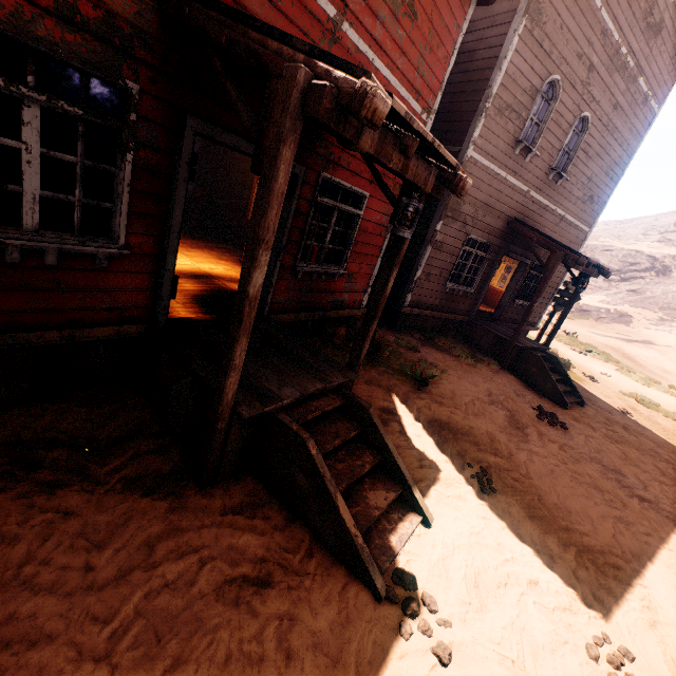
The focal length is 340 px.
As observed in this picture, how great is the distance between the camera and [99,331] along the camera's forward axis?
361 centimetres

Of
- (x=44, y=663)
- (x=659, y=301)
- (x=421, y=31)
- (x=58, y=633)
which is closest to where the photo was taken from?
(x=44, y=663)

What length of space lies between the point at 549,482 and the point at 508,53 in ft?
28.5

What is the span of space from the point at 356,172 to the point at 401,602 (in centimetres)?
581

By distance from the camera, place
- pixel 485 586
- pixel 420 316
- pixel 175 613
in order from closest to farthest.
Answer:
pixel 175 613, pixel 485 586, pixel 420 316

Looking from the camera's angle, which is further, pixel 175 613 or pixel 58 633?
pixel 175 613

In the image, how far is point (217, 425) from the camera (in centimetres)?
305

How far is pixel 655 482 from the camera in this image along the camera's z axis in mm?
6730

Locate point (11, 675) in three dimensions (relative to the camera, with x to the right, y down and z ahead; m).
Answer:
(-1.83, 1.89, 1.89)

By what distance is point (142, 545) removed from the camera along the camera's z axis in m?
2.73

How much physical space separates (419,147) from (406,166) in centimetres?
64

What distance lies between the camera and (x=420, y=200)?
13.2 feet

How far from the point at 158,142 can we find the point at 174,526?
360 cm

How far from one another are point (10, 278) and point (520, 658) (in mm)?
5431

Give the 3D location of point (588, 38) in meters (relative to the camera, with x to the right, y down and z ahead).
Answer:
(6.14, -7.33, 8.27)

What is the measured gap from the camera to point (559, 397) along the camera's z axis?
914cm

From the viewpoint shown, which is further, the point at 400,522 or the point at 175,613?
the point at 400,522

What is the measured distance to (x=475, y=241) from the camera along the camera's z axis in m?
9.91

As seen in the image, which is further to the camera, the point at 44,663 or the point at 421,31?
the point at 421,31

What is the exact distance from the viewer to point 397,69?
5359 mm

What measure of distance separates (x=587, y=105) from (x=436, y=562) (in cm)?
1214

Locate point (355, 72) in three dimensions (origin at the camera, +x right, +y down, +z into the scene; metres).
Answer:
(0.11, -1.64, 2.08)

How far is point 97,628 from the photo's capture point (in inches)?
84.9
